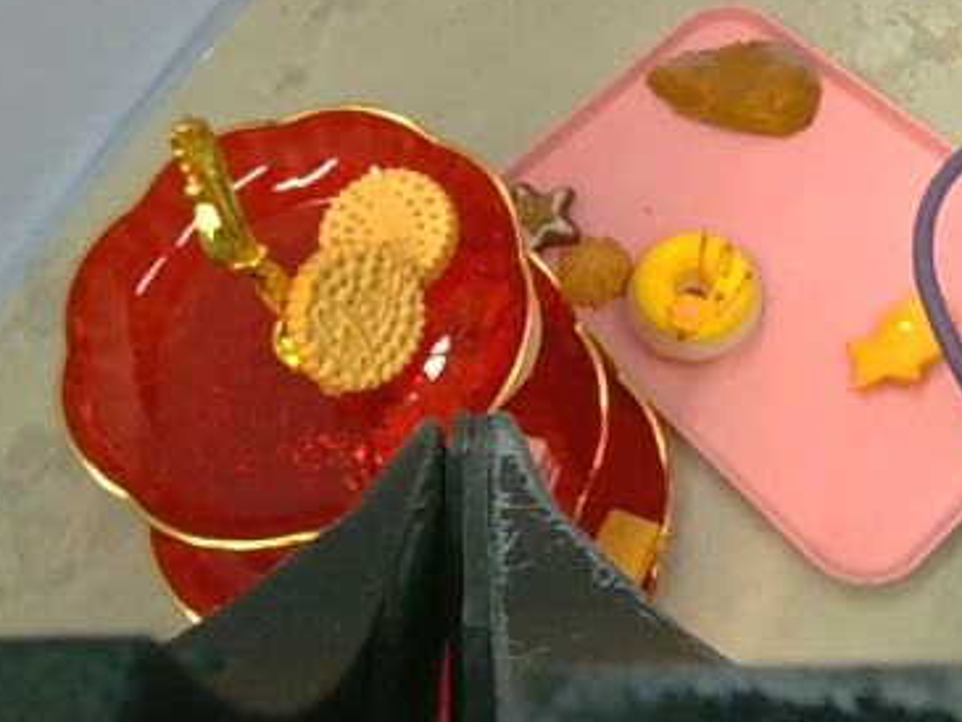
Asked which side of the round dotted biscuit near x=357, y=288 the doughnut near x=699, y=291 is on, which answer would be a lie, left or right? left
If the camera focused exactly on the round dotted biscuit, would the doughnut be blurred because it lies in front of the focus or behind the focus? behind the focus
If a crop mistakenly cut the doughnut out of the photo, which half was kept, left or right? left
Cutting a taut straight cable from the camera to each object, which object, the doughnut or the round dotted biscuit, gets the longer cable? the doughnut
